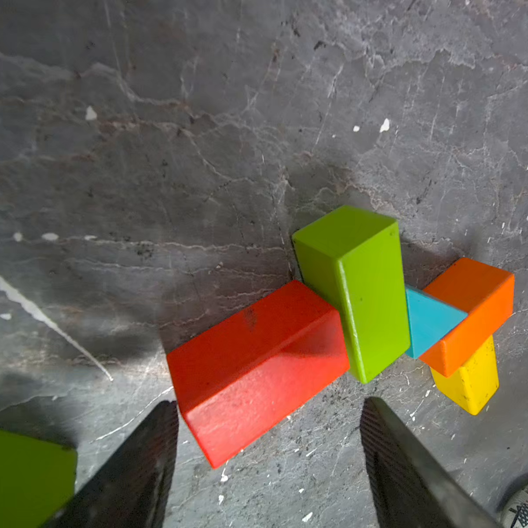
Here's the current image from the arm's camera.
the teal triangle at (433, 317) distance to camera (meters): 0.133
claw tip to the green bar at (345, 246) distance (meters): 0.059
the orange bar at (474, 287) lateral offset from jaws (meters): 0.111 to the right
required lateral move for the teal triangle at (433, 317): right
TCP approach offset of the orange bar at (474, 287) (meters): 0.074
